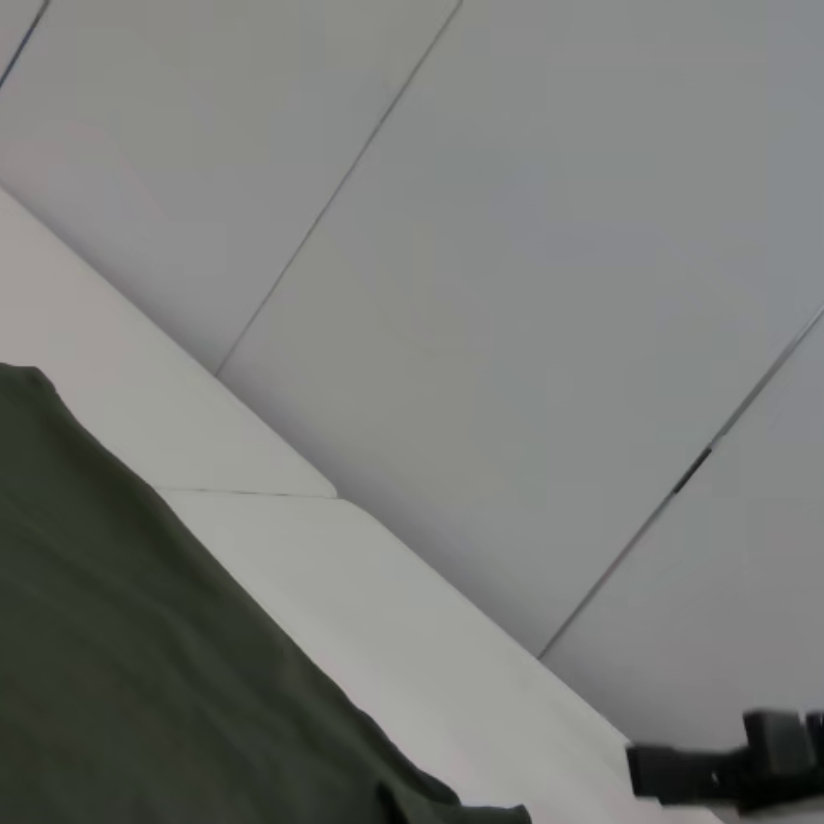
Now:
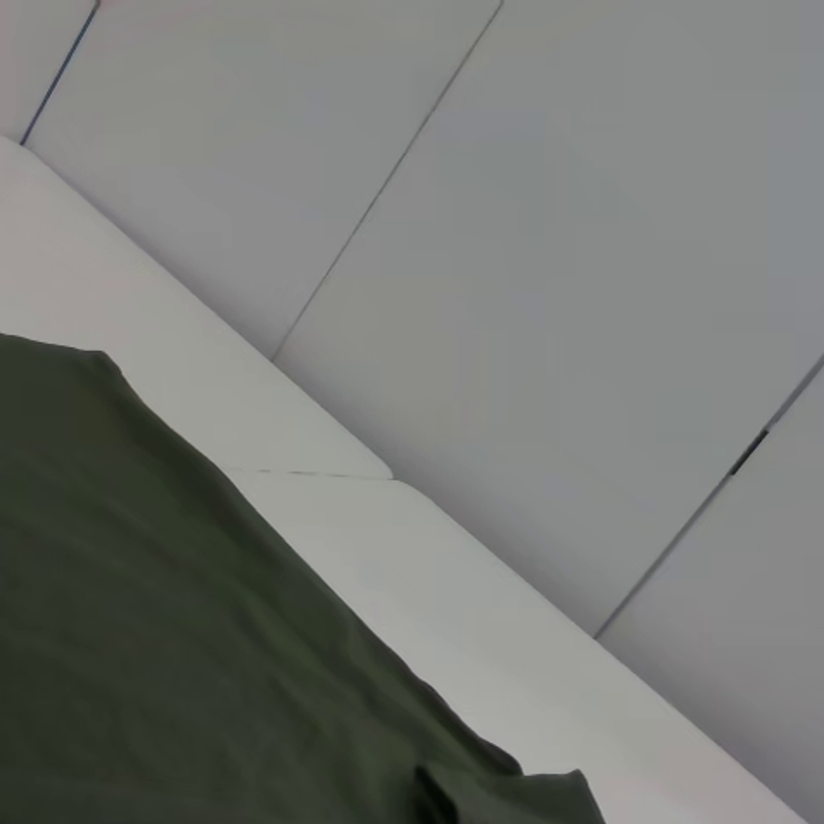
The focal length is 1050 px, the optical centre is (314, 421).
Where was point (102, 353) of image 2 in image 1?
[35, 368]
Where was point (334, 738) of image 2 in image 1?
[265, 775]
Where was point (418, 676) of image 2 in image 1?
[355, 704]
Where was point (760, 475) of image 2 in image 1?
[702, 495]
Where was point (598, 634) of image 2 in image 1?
[542, 654]
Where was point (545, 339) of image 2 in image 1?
[490, 356]
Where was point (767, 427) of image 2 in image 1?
[712, 444]
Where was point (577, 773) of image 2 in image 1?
[521, 808]
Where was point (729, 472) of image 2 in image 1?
[673, 490]
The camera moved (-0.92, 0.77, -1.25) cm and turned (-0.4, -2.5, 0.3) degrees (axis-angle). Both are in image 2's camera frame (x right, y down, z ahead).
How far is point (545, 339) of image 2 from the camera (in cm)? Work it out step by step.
Same point in image 1: (490, 356)
Lens distortion: small
With the camera's turn undone = (490, 356) rotated by (0.4, 2.5, -0.3) degrees = (537, 347)
Shift in x = 537 − 545 = -8 px, too small to triangulate
Estimated depth ≈ 89.3 cm
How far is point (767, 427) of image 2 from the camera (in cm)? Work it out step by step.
Same point in image 1: (712, 444)
Lens distortion: small
With the camera's turn undone = (712, 444) rotated by (0.4, 2.5, -0.3) degrees = (765, 435)
Shift in y = 435 − 427 = 8 px, too small to triangulate
Estimated depth ≈ 80.7 cm
